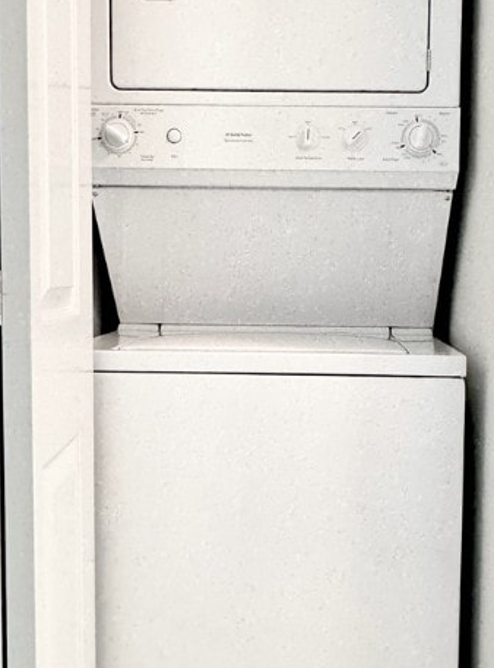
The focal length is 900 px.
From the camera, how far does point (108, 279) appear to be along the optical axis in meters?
2.07

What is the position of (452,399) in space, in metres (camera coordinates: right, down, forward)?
(0.38, 0.12, 1.65)

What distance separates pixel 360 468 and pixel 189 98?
2.57ft

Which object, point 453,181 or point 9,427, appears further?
point 453,181

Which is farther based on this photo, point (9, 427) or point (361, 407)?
point (361, 407)

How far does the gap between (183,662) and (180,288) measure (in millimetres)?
758

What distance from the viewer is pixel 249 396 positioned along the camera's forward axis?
1.68m

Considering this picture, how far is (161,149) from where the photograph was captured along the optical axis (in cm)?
177

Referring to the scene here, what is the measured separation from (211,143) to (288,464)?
0.64 metres

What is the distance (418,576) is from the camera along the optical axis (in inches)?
66.2

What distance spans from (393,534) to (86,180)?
0.85m

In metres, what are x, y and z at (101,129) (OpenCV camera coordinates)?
(-0.28, -0.40, 1.76)

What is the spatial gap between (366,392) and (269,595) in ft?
1.39

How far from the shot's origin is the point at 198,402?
5.53 feet

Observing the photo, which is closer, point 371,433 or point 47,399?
point 47,399

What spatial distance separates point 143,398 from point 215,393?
135 millimetres

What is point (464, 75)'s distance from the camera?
6.16 ft

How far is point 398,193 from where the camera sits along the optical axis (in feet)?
5.98

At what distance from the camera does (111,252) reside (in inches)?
74.7

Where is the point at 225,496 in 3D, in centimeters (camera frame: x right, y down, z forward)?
(-4, 30, 169)

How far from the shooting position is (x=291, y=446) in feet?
5.52
